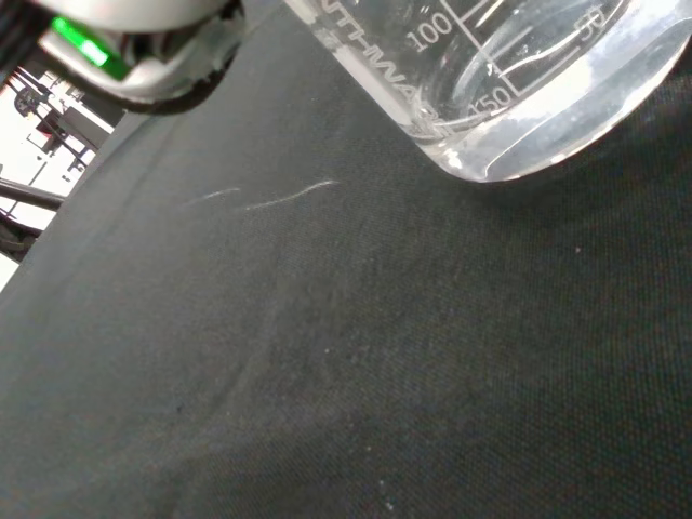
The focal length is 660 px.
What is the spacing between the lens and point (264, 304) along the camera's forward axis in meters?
0.19

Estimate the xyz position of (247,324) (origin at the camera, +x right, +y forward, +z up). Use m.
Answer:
(-0.030, 0.192, -0.019)

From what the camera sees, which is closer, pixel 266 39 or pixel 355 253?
pixel 355 253

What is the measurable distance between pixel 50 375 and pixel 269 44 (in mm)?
233

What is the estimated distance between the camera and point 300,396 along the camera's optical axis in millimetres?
149

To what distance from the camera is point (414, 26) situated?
120mm

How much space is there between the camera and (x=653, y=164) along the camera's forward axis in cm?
11.6

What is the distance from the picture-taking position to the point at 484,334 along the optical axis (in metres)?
0.12

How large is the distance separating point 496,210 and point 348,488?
0.209ft

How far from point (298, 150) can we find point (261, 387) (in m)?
0.12

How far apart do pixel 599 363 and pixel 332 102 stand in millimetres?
185

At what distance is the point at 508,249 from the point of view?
0.13m

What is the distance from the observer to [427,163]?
0.571ft

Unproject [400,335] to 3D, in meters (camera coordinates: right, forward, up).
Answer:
(0.011, 0.136, -0.016)

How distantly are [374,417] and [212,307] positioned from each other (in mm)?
105

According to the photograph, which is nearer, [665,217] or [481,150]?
[665,217]

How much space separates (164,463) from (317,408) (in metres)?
0.06

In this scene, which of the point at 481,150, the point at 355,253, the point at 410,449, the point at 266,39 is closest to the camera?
the point at 410,449

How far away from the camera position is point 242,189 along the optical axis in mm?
274

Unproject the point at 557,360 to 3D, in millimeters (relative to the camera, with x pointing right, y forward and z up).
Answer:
(33, 104, -16)

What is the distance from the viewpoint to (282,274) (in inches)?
7.71

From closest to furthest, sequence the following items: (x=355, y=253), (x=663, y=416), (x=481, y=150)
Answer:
(x=663, y=416) < (x=481, y=150) < (x=355, y=253)

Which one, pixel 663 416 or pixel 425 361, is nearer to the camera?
pixel 663 416
